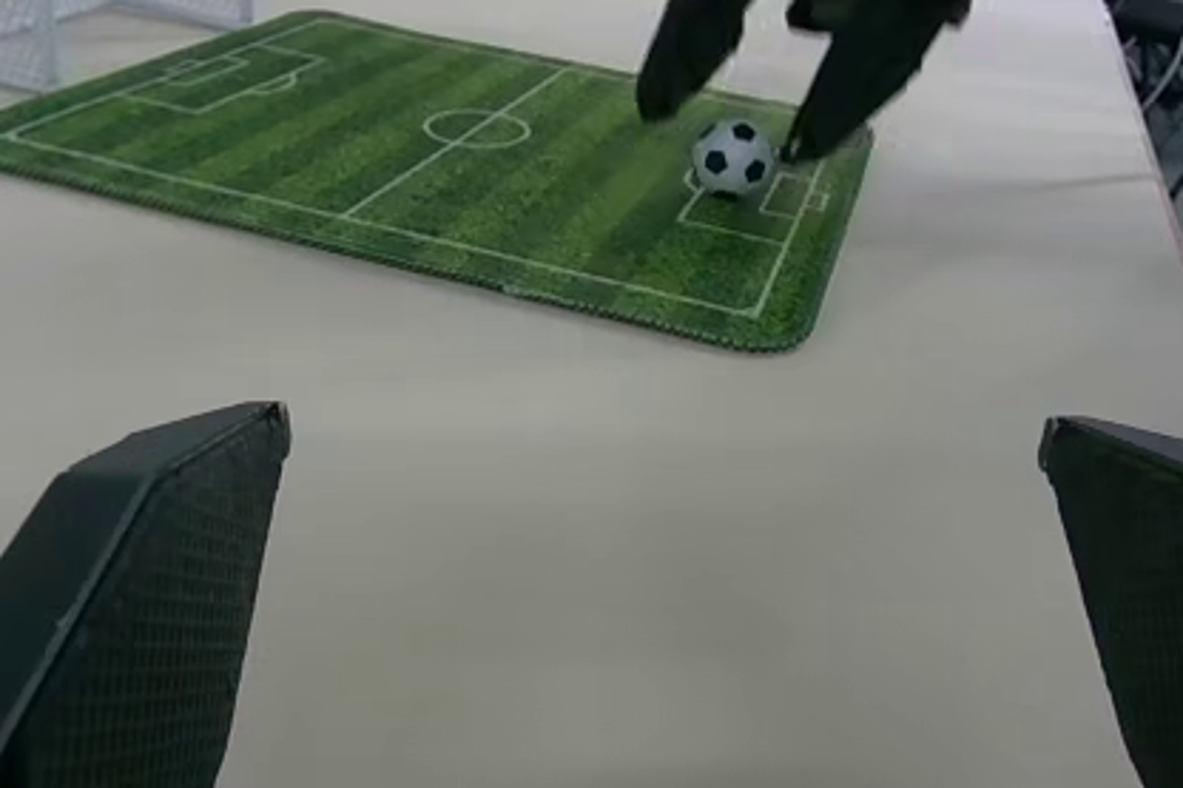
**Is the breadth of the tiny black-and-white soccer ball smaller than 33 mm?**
yes

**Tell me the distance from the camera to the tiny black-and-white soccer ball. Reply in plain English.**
It's about 308 mm away.

